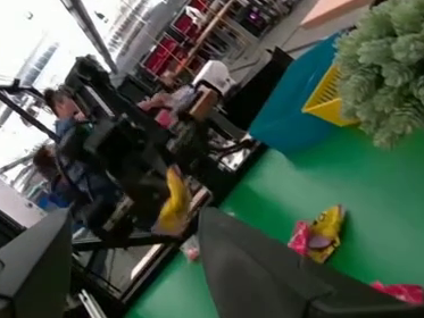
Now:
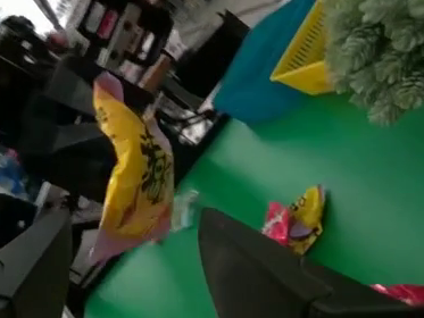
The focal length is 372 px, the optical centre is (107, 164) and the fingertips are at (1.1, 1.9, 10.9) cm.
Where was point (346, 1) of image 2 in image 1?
[350, 46]
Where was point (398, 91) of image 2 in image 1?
[392, 119]
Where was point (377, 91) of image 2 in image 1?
[380, 120]
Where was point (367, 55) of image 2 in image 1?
[367, 89]
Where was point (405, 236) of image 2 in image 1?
[408, 245]
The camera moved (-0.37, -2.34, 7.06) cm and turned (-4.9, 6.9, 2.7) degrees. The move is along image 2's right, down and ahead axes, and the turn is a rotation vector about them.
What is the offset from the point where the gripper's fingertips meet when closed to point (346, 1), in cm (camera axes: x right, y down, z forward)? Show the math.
Same point in image 1: (350, 46)
Lens distortion: small
Corrected for the turn = (350, 46) rotated by (4.9, -6.9, -2.7) degrees = (291, 9)
Parallax in x = 291 - 346 = -55 px
Pixels from centre = 291 - 107 = 184 px
Depth = (focal length × move right - pixels from centre × move ahead) / parallax = (372 × (-0.37) - 184 × 7.06) / (-55) = (-137.64 - 1299.04) / (-55) = -1436.68 / (-55) = 26.1 cm
Right of the camera ≈ 17.0 cm
Down from the camera ≈ -11.6 cm
Offset = (right, down, depth) - fingertips = (17.0, -11.6, 26.1) - (1.1, 1.9, 10.9) = (15.9, -13.5, 15.2) cm
Between the fingers? no
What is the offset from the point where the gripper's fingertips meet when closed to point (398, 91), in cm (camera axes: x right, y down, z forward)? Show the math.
Same point in image 1: (392, 119)
Lens distortion: small
Corrected for the turn = (392, 119) rotated by (4.9, -6.9, -2.7) degrees = (327, 80)
Parallax in x = 327 - 398 = -71 px
Pixels from centre = 327 - 107 = 220 px
Depth = (focal length × move right - pixels from centre × move ahead) / parallax = (372 × (-0.37) - 220 × 7.06) / (-71) = (-137.64 - 1553.2) / (-71) = -1690.84 / (-71) = 23.8 cm
Right of the camera ≈ 18.9 cm
Down from the camera ≈ -4.7 cm
Offset = (right, down, depth) - fingertips = (18.9, -4.7, 23.8) - (1.1, 1.9, 10.9) = (17.8, -6.6, 12.9) cm
Between the fingers? no
